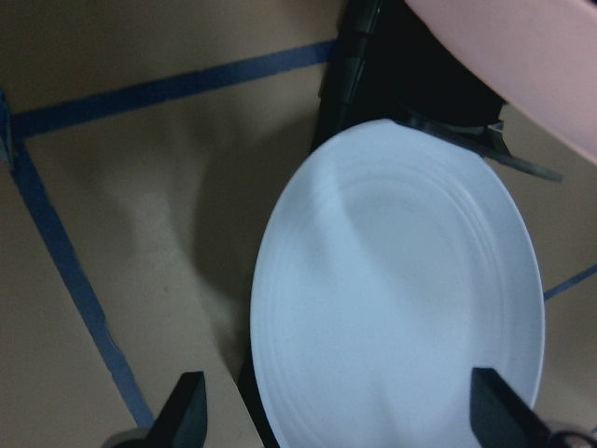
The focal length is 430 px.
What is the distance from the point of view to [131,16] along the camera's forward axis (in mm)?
186

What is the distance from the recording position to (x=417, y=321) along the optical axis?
27.3 cm

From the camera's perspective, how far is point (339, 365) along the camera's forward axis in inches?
9.82

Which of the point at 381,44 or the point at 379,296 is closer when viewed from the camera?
the point at 381,44

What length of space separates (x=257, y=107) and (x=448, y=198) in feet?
0.41

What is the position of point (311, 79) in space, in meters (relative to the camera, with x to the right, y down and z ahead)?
(0.005, -0.077, 0.227)

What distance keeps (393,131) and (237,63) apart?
83 millimetres

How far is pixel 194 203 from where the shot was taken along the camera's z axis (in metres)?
0.22

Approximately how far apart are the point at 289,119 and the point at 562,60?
14.0 centimetres

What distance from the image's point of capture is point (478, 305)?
280 mm

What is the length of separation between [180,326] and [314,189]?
0.11 metres

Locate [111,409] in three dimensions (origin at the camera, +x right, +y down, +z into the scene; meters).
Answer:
(-0.102, 0.099, 0.233)

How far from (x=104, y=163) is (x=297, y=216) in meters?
0.09

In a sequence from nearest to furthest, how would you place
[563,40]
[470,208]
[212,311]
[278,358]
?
[563,40] → [278,358] → [212,311] → [470,208]

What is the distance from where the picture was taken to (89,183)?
0.20m

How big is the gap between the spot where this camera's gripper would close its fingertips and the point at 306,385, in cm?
8.2

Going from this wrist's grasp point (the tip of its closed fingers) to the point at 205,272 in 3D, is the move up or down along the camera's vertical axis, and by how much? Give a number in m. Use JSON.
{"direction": "up", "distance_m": 0.032}

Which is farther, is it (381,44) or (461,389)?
(461,389)

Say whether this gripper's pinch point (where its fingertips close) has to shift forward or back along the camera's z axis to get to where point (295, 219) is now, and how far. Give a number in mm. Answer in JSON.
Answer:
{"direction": "forward", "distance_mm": 47}

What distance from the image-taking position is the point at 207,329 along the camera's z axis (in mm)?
245

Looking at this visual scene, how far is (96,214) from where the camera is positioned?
0.665 feet

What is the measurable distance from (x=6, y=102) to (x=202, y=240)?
104mm

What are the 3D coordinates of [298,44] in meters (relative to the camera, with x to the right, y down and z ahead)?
(-0.001, -0.092, 0.219)

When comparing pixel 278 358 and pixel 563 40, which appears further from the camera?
pixel 278 358

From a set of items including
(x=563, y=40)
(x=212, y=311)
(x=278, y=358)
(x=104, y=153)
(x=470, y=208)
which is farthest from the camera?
(x=470, y=208)

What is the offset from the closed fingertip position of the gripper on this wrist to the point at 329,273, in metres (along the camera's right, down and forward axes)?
(0.003, -0.032, 0.076)

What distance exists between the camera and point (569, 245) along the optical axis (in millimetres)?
370
